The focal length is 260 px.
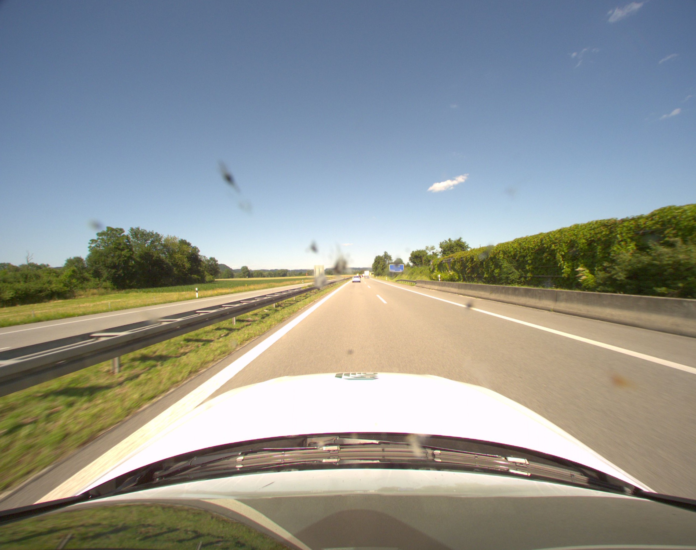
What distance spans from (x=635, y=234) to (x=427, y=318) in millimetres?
7816

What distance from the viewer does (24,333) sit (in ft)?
29.6

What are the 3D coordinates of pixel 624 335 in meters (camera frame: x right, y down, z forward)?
(6.48, 1.47, 6.22)

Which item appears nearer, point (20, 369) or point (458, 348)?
point (20, 369)

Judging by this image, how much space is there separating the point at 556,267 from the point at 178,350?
51.1 ft

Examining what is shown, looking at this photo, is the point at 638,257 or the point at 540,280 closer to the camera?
the point at 638,257

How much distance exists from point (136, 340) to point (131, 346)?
0.17m

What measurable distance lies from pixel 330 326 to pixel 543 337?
539 cm

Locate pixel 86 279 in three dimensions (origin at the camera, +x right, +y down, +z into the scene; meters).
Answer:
(-61.33, 1.35, 59.91)

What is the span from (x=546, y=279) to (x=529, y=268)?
1.04 m

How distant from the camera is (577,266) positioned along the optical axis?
11.5 metres

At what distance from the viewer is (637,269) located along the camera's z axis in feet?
27.7

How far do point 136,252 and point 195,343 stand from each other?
298ft

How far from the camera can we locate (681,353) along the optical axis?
4.86 meters

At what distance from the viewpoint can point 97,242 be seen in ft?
213

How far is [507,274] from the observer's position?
1605cm

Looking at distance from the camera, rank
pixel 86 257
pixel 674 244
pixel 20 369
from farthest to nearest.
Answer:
1. pixel 86 257
2. pixel 674 244
3. pixel 20 369

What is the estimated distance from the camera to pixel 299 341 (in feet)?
20.1

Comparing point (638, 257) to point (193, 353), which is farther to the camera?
point (638, 257)

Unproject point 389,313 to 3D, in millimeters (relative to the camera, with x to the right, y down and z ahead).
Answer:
(1421, 1551, 10156)

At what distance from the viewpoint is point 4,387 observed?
2.57m

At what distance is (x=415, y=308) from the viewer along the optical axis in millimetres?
11785

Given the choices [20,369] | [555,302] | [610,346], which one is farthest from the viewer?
[555,302]
